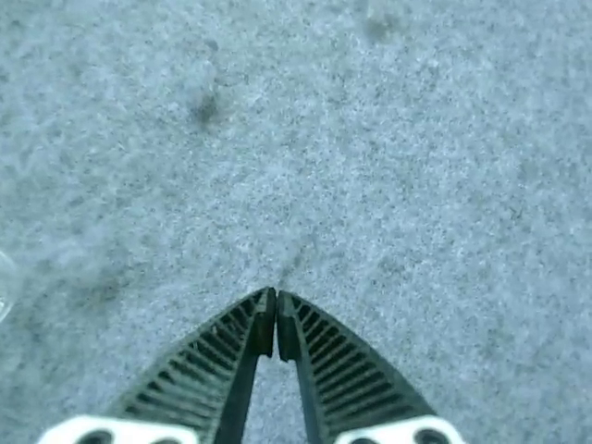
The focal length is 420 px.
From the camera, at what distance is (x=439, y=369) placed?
6.10 inches

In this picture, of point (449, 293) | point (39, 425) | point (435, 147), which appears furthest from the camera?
point (435, 147)

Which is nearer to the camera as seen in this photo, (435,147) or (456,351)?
(456,351)

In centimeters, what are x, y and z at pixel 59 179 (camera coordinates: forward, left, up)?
(16.7, 9.9, 1.7)

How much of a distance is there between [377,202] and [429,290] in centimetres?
4.2

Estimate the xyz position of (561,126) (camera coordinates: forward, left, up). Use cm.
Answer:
(19.9, -12.1, 4.6)

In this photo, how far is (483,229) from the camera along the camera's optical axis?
0.578 ft

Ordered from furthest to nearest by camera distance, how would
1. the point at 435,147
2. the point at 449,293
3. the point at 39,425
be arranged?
the point at 435,147 → the point at 449,293 → the point at 39,425

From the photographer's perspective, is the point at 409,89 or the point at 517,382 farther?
the point at 409,89

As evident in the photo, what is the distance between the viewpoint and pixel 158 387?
0.085 metres

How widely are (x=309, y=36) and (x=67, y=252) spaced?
146 mm

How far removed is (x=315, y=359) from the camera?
0.096 metres

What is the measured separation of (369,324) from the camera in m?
0.158

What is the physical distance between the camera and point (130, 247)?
0.160 meters

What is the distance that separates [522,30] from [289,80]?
0.129 meters

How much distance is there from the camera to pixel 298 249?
0.545 feet

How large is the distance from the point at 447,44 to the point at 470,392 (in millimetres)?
164

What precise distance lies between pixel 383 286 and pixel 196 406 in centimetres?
9.9

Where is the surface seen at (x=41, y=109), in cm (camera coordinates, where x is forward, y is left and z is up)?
(17.8, 11.3, 4.8)

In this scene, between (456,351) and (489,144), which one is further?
(489,144)

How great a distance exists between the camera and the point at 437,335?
15.9 centimetres

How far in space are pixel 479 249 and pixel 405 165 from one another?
47mm

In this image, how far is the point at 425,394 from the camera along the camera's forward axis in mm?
151
